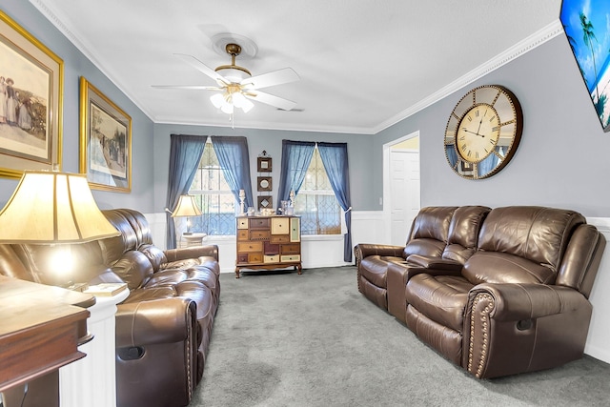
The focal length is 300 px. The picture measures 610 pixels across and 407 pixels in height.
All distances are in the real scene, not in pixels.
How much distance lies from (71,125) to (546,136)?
13.2 ft

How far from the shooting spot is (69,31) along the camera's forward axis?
7.89ft

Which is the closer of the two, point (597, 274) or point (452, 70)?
point (597, 274)

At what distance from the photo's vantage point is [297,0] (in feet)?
6.93

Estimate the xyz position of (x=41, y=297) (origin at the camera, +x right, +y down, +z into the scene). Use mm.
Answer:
(-618, 221, 709)

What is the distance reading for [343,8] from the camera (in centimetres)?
220

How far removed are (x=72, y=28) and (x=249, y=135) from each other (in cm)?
299

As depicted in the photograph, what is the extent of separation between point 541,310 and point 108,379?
2.32m

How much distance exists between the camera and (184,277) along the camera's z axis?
2.63 meters

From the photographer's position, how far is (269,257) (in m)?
4.91

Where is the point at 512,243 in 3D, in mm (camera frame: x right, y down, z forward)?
(1660, 321, 2420)

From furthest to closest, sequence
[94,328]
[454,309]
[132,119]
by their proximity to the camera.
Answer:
1. [132,119]
2. [454,309]
3. [94,328]

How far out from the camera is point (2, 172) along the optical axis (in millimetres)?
1750

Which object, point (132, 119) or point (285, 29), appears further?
point (132, 119)

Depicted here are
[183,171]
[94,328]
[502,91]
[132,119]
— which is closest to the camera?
[94,328]

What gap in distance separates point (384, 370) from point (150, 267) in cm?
210

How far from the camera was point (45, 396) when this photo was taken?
2.06 ft

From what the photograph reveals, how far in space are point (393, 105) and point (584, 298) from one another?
3.20 m

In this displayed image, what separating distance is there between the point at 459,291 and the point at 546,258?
0.64 meters

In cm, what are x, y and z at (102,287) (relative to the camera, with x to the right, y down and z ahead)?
(-82, 34, 122)

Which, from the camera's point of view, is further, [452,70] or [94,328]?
[452,70]

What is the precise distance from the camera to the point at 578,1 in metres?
1.41

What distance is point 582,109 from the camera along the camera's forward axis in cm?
235
